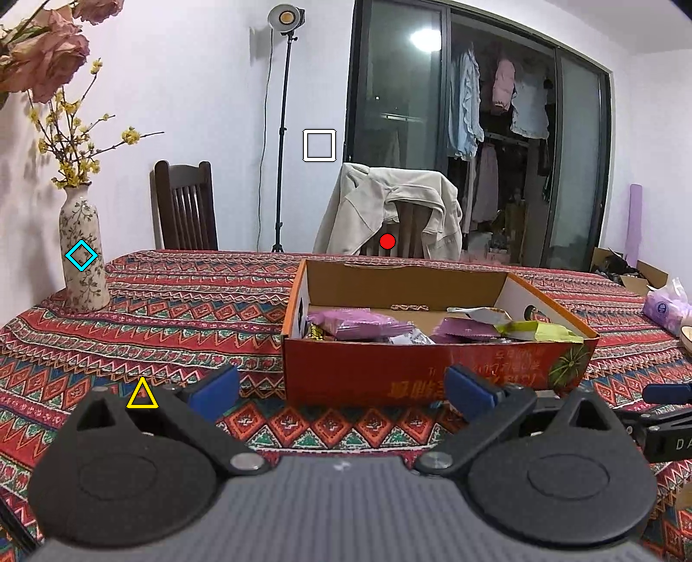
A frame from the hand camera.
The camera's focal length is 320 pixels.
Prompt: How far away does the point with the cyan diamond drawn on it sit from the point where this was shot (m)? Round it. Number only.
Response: 0.3

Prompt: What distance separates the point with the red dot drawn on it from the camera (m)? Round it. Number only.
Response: 1.3

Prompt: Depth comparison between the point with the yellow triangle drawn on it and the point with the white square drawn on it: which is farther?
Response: point with the white square drawn on it

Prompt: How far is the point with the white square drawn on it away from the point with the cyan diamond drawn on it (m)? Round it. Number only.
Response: 1.7

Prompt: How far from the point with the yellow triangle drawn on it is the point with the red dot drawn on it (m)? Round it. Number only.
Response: 1.2

